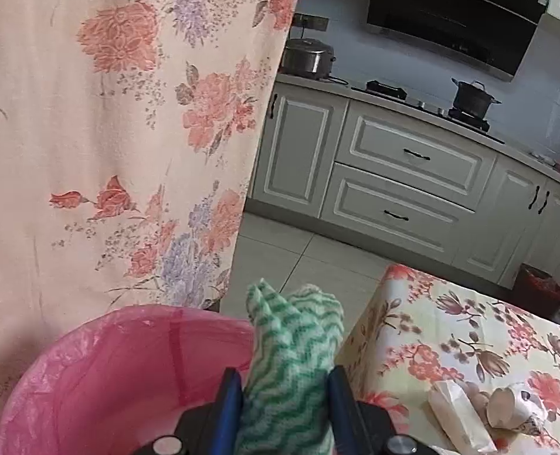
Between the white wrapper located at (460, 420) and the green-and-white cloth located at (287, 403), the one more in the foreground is the green-and-white cloth.
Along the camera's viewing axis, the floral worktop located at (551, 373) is 38.1 centimeters out.
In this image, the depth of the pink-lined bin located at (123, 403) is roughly 28.2 centimeters.
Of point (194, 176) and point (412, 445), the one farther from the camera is point (194, 176).
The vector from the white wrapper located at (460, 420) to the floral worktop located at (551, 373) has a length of 24.9 centimeters.
